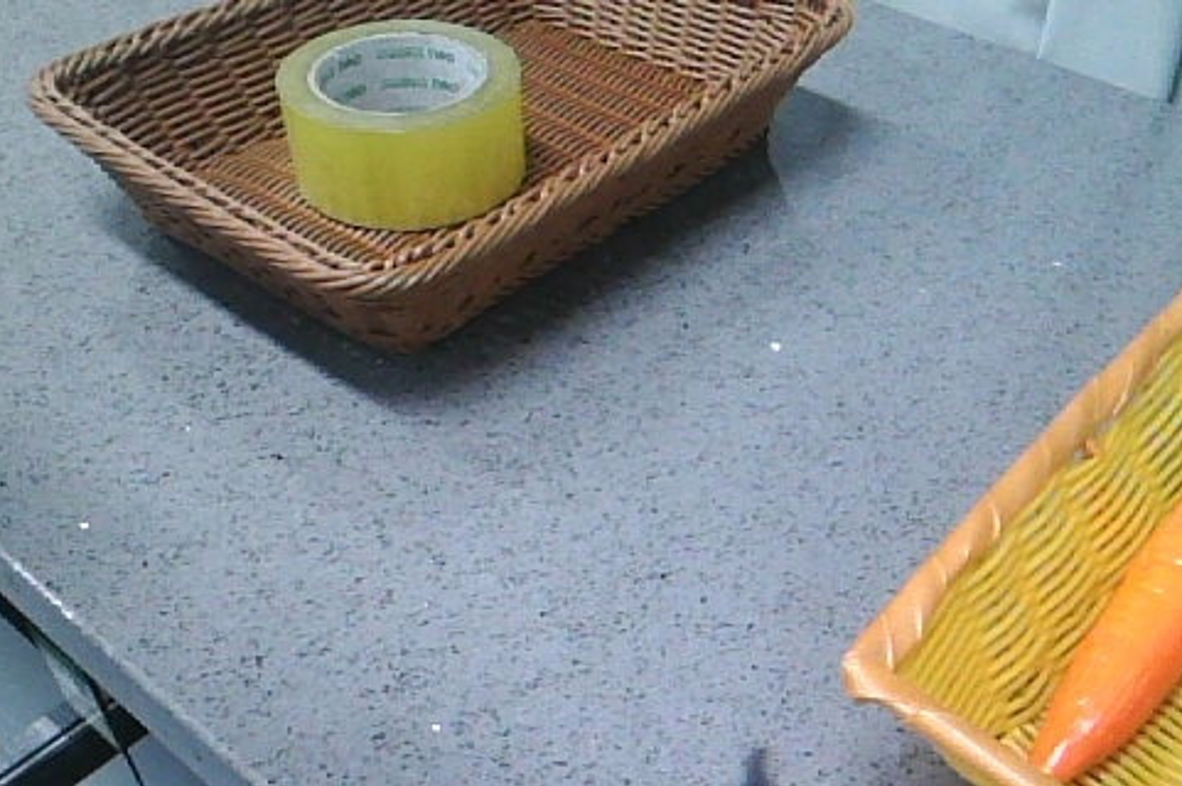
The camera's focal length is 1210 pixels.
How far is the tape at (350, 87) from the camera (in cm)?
54.0
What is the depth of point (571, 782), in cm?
37.6
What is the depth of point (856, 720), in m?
0.394
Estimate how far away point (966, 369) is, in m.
0.524
